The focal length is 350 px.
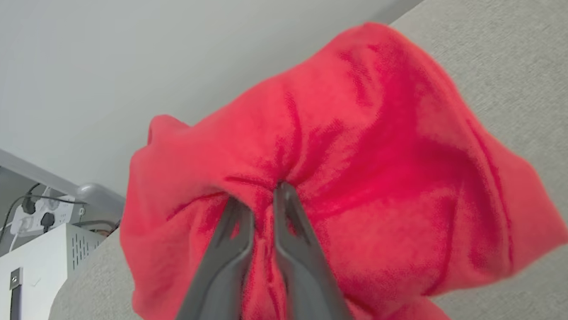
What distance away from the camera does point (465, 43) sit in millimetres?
363

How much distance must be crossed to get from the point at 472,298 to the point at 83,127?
535 millimetres

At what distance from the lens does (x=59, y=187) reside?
57.3cm

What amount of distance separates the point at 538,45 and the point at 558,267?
203 millimetres

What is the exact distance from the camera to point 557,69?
317 millimetres

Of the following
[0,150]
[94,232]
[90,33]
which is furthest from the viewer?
[94,232]

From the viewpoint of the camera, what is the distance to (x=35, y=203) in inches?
36.74

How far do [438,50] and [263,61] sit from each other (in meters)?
0.303

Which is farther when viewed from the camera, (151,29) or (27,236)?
(27,236)

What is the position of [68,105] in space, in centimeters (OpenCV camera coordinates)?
(-31.2, -7.9, 46.9)

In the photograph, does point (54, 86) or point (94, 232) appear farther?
point (94, 232)

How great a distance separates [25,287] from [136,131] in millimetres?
421

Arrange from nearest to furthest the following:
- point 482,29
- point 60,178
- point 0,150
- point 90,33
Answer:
1. point 482,29
2. point 90,33
3. point 0,150
4. point 60,178

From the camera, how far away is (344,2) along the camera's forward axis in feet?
1.935

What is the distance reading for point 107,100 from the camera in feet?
1.619

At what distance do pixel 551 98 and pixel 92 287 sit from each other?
19.48 inches

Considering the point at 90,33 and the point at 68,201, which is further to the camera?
the point at 68,201

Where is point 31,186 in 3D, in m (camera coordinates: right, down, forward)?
(-0.808, 0.083, 1.011)

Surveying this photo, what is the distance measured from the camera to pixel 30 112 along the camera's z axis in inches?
17.52

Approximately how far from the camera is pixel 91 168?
0.574 m

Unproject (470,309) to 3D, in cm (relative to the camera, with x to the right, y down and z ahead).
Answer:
(13.2, 10.7, 25.2)

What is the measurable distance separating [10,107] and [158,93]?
202mm

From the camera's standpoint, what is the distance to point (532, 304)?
0.245m
